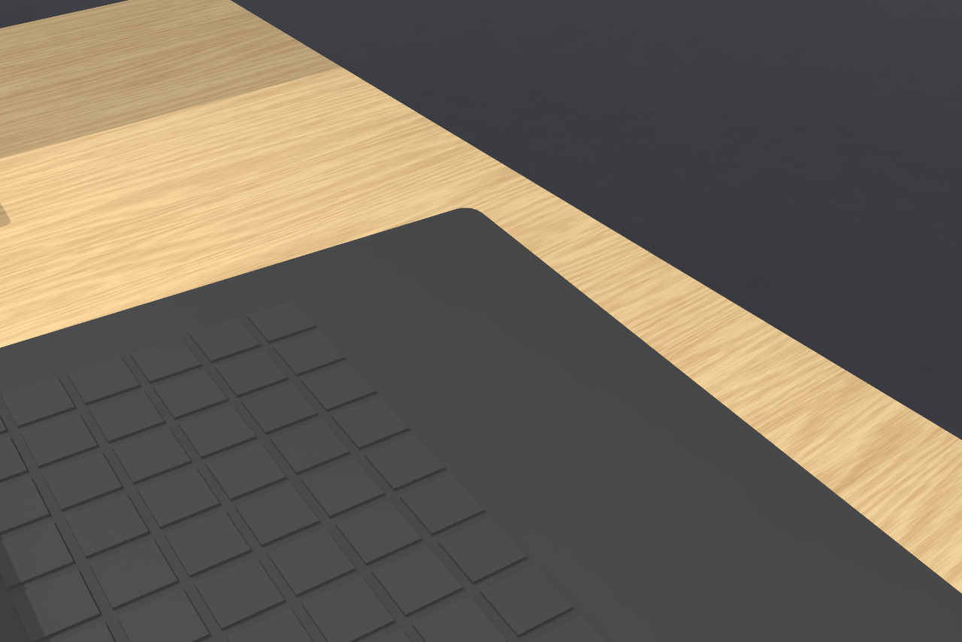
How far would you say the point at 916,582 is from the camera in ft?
0.960

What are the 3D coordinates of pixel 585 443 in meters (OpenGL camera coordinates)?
(0.029, -0.034, -0.331)

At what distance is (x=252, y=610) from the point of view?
0.277 metres

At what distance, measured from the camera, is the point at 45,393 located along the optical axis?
1.111 feet

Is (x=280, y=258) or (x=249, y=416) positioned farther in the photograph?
(x=280, y=258)

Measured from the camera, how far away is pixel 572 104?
196.8 cm

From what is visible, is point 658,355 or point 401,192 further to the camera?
point 401,192

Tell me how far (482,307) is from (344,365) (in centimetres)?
5.3

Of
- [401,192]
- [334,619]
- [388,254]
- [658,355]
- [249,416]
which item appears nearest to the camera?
[334,619]

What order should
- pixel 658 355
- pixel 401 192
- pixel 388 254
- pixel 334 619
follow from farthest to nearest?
1. pixel 401 192
2. pixel 388 254
3. pixel 658 355
4. pixel 334 619

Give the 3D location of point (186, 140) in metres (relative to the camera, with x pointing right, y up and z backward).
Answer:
(-0.125, 0.077, -0.501)

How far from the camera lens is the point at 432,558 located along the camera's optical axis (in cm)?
29.2

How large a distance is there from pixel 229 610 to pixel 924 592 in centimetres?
16.8

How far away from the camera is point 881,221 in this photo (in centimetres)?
169.0

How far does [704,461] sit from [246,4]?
83.68 inches

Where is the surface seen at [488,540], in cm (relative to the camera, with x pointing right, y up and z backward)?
(0.2, -5.5, -29.8)

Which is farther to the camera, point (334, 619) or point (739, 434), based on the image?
point (739, 434)

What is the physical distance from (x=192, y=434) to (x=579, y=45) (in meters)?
1.941

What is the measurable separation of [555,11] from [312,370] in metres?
2.059

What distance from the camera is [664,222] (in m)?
1.667

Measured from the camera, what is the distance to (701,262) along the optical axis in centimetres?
158.4

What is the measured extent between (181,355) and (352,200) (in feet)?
0.425

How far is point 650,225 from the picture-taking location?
1659 mm
